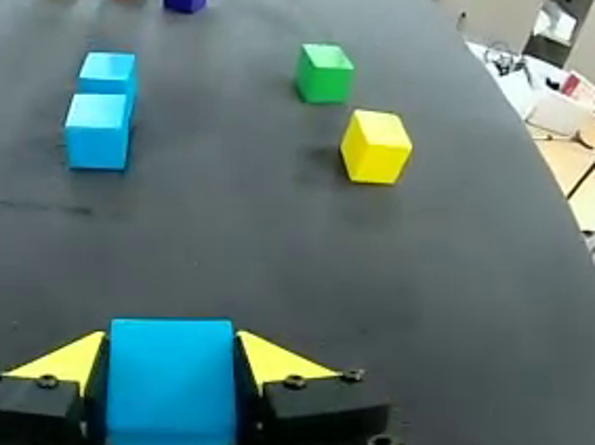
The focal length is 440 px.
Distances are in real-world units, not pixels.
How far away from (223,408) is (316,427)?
0.094ft

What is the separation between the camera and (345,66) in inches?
11.38

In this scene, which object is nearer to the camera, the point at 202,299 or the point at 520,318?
the point at 202,299

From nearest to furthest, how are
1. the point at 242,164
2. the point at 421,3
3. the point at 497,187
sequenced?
the point at 242,164, the point at 497,187, the point at 421,3

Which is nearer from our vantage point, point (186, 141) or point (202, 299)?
point (202, 299)

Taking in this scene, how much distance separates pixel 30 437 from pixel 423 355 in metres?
0.18

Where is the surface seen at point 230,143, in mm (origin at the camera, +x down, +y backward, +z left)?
(-47, -257, 39)

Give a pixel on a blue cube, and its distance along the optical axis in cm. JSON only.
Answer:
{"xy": [171, 385], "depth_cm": 9.4}

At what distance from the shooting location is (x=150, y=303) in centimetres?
18.3

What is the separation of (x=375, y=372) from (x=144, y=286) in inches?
4.39

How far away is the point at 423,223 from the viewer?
0.26 metres

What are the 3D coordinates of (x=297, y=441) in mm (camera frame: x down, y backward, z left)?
(40, -74, -2)

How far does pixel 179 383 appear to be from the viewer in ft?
0.31

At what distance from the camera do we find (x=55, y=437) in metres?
0.06

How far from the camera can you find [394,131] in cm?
25.4

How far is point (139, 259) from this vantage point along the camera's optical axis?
195mm

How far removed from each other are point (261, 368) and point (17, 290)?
0.443 feet

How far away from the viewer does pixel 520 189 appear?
1.002 feet
